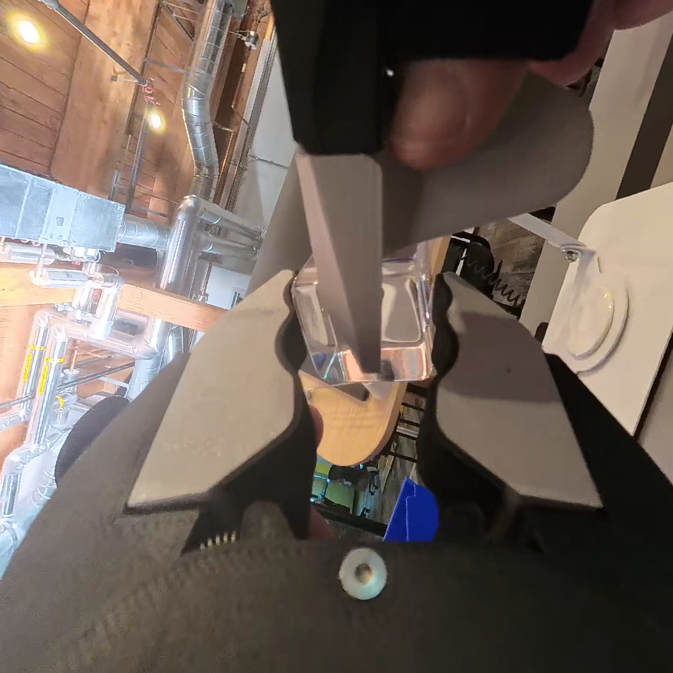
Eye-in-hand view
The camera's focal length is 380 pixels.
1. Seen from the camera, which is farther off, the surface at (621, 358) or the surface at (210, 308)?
The surface at (210, 308)
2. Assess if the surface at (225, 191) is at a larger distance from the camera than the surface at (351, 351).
Yep
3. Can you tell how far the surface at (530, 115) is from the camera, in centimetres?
6.8cm
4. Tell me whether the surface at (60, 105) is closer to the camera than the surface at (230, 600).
Nope
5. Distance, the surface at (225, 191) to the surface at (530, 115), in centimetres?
474.2cm
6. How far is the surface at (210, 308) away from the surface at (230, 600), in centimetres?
289.3cm
